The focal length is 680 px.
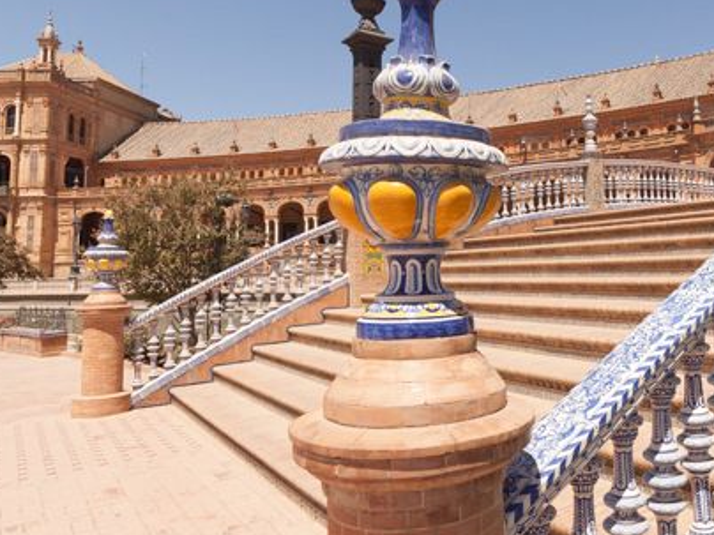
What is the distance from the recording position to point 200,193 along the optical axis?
24.0 m

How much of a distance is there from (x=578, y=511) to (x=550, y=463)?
312 mm

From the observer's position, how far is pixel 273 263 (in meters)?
11.5

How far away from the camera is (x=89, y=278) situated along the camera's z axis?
2184 inches

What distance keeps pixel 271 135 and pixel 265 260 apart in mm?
58843

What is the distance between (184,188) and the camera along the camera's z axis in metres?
24.1

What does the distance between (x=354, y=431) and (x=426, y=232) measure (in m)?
0.57

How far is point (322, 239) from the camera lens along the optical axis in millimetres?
12059

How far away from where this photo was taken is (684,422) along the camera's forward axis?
255cm

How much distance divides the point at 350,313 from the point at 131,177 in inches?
2320

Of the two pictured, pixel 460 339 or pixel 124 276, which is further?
pixel 124 276

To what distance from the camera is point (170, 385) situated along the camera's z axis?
32.9 feet

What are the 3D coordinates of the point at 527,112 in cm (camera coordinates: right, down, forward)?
(1354, -1238, 5180)

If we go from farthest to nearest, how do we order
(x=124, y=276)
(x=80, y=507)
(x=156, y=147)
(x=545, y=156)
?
(x=156, y=147), (x=545, y=156), (x=124, y=276), (x=80, y=507)

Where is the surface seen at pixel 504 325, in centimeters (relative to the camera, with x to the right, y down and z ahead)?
(141, 54, 631)

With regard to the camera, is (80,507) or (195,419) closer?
(80,507)

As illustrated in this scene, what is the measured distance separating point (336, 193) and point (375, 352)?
46cm

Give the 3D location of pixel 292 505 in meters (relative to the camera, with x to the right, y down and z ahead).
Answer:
(-0.37, 1.75, 5.62)

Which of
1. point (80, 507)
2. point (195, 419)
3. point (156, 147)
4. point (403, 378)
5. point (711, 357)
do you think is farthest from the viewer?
point (156, 147)

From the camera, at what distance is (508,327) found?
6.18m

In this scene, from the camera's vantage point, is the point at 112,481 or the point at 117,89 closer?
the point at 112,481

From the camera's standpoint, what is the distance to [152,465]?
7.15 m

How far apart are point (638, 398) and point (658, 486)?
14.6 inches
